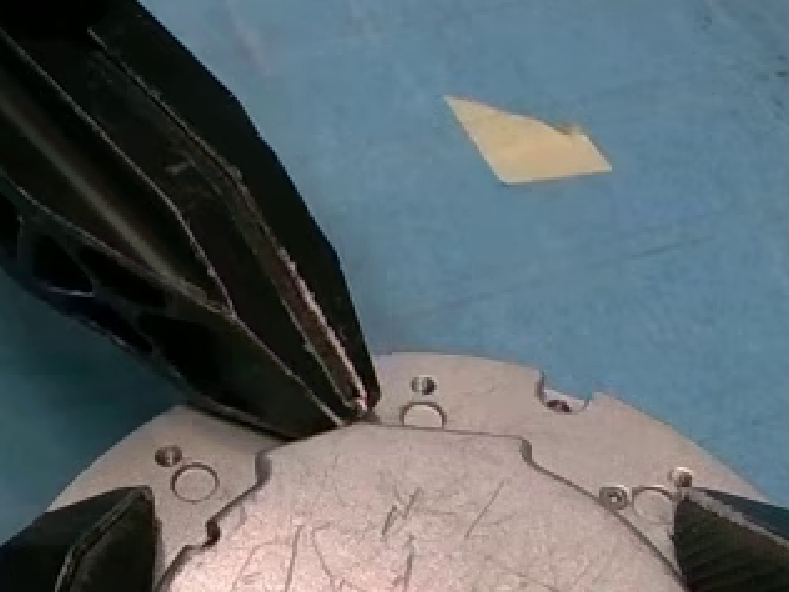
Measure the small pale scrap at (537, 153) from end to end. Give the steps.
Real size ≈ 2.7 cm
Edges: (471, 137), (609, 172)
Apparent size = √((609 - 471)² + (172 - 137)²) = 142 px
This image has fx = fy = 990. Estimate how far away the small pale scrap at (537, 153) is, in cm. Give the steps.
Distance = focal length × real size / apparent size = 990 × 2.7 / 142 = 18.8 cm
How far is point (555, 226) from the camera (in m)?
0.182
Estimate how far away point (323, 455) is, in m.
0.101
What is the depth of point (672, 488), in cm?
10.5
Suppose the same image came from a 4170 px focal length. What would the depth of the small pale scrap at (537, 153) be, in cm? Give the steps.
Distance = focal length × real size / apparent size = 4170 × 2.7 / 142 = 79.3 cm
